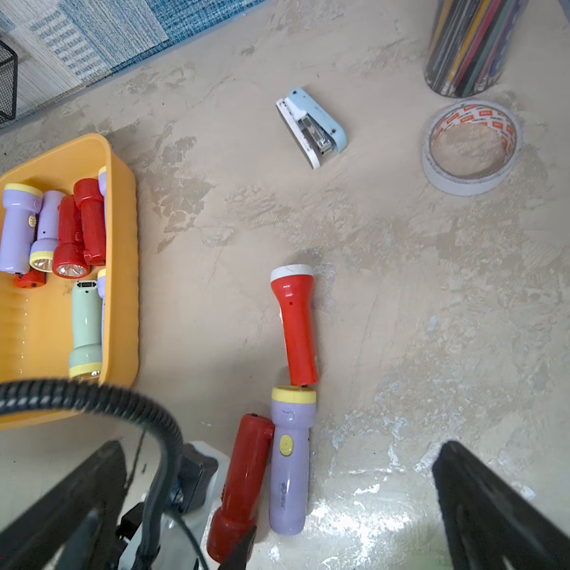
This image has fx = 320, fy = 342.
> Would the hand remain short of the orange-red flashlight following a 0.5 m forward move along its axis? (Y/N)
N
> Is the orange-red flashlight on the left or right of the gripper as seen in the photo? Tell me briefly.
Hmm, right.
